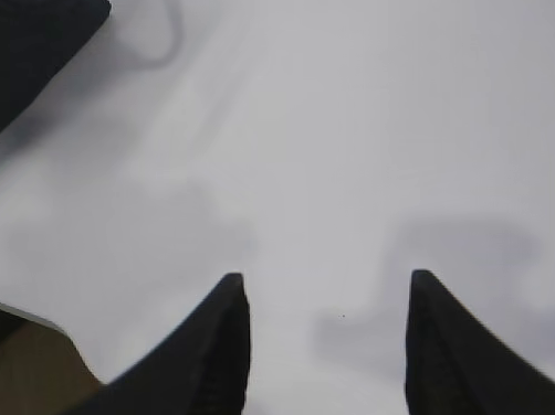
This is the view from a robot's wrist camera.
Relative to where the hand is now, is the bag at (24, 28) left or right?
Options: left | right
left
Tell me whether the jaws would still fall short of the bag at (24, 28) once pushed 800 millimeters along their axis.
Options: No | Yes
No
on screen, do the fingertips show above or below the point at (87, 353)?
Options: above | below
above
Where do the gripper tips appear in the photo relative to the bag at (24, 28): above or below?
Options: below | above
below
